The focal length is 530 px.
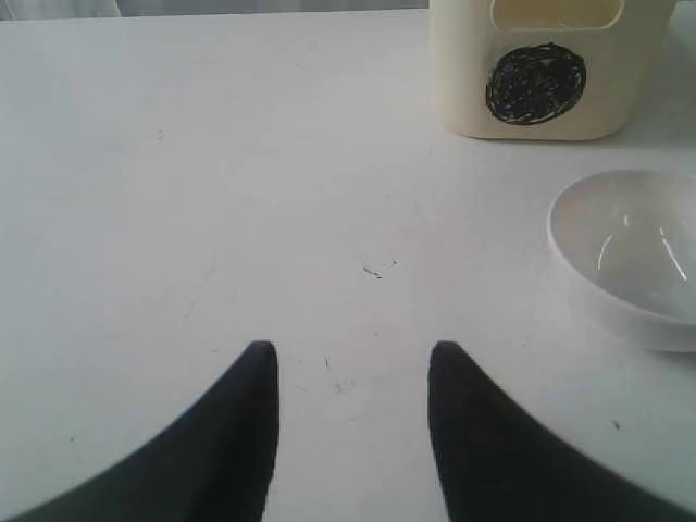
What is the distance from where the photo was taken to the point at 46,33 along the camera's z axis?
2.328 feet

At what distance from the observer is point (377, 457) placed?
0.24 meters

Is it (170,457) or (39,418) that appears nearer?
(170,457)

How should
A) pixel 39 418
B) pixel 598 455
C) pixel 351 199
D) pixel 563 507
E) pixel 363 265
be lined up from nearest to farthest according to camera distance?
pixel 563 507 < pixel 598 455 < pixel 39 418 < pixel 363 265 < pixel 351 199

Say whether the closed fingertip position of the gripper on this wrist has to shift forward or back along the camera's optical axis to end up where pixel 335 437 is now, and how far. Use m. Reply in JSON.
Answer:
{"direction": "forward", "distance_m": 0.125}

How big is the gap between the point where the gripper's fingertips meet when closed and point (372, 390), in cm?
14.9

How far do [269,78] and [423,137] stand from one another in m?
0.20

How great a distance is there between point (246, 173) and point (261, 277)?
0.12m

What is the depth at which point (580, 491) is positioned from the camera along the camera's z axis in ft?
0.21

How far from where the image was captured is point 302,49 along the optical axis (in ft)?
1.98

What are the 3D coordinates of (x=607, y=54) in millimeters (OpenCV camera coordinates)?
(173, -121, 359)

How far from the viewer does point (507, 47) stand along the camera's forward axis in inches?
14.33

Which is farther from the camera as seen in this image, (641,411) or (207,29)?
(207,29)

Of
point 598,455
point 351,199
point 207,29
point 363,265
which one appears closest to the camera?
point 598,455

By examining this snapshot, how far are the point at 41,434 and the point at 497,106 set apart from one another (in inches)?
13.78

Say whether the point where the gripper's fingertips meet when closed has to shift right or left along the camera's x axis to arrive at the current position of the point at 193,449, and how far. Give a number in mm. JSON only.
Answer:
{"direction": "left", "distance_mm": 23}

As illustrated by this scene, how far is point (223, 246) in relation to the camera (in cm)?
35.1

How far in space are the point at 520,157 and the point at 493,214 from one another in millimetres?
76

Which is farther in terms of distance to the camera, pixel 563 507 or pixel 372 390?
pixel 372 390

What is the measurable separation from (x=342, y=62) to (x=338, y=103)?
94 mm

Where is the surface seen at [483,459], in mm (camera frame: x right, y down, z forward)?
(20, 33, 79)

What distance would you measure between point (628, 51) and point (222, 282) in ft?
0.99

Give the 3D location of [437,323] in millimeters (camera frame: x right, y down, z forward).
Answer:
(50, 47, 291)

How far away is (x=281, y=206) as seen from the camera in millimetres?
380

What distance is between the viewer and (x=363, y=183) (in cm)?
39.6

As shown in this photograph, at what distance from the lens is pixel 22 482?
238 millimetres

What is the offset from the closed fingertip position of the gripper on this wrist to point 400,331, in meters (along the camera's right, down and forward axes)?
(0.028, 0.019, 0.169)
